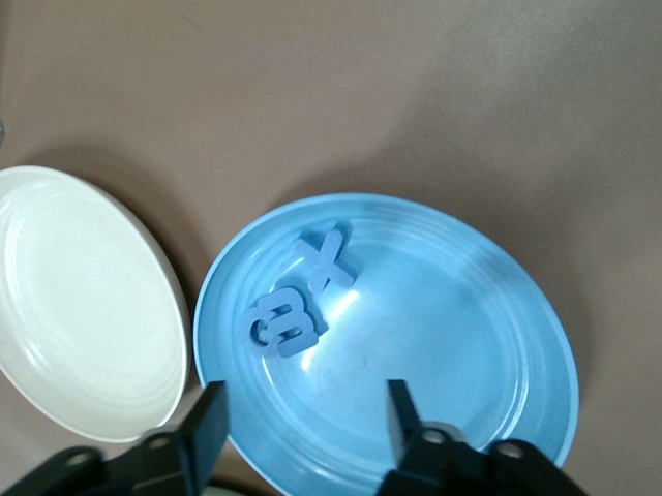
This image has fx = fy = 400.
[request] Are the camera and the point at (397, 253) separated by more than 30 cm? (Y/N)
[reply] N
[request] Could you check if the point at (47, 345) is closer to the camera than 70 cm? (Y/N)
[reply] Y
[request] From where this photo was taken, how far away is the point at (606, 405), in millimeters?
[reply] roughly 198 mm
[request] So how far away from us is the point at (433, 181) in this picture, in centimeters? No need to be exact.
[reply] roughly 19 cm
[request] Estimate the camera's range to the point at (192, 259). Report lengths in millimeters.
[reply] roughly 257 mm
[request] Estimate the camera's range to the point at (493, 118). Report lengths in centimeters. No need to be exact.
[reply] roughly 18 cm
